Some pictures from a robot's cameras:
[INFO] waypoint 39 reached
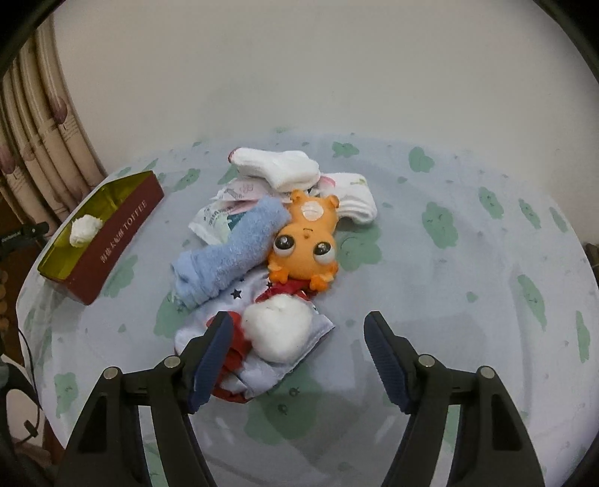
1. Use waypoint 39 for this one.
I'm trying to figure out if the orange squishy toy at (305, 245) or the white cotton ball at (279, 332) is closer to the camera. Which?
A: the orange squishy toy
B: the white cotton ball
B: the white cotton ball
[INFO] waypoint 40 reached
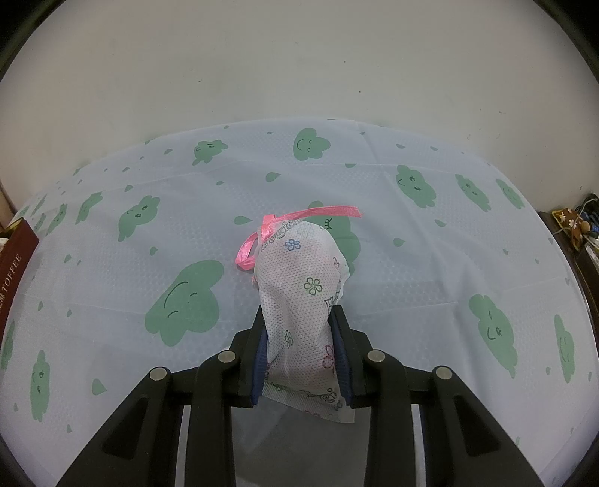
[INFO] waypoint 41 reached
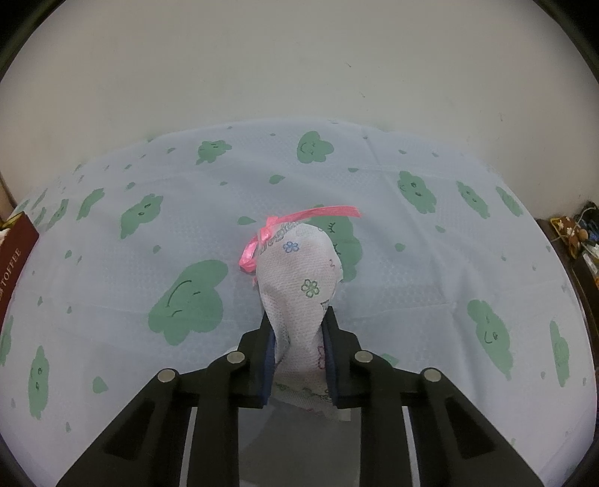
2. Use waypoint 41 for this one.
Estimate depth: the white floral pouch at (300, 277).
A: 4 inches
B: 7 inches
A: 4 inches
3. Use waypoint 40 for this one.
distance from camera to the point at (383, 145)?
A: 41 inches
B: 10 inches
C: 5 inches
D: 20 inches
B: 10 inches
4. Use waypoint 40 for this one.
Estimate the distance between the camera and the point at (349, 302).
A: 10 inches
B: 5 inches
B: 5 inches
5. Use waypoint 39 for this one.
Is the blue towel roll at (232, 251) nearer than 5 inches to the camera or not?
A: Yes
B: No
B: No
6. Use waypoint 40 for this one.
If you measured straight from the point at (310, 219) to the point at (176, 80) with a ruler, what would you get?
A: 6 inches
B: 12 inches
B: 12 inches
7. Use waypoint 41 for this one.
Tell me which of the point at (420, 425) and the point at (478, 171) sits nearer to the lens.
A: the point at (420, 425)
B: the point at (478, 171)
A: the point at (420, 425)
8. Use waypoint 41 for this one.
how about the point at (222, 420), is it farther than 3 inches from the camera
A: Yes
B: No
B: No
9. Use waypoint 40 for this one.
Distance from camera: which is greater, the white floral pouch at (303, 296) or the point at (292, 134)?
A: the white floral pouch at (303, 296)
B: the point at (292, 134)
B: the point at (292, 134)
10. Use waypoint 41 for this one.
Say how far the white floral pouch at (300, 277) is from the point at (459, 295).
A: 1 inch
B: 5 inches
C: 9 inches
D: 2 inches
B: 5 inches
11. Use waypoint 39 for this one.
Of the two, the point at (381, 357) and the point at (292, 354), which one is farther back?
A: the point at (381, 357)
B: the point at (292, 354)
B: the point at (292, 354)
